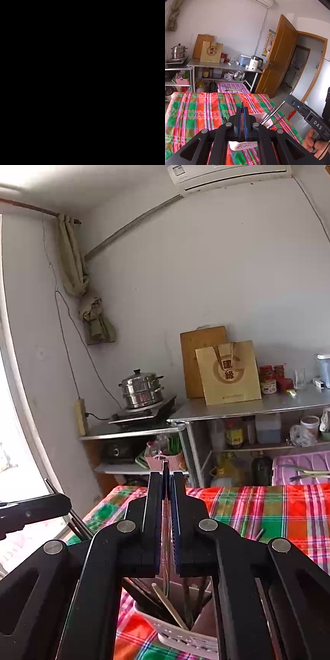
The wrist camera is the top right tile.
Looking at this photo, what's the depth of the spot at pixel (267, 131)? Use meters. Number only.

0.065

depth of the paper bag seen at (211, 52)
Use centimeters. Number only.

100.9

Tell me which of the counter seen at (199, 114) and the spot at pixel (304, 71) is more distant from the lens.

spot at pixel (304, 71)

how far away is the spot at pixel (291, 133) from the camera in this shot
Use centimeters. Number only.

36.7

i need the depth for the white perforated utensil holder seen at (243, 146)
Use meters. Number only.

0.223

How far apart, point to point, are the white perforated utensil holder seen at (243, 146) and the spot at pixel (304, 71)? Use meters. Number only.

2.981

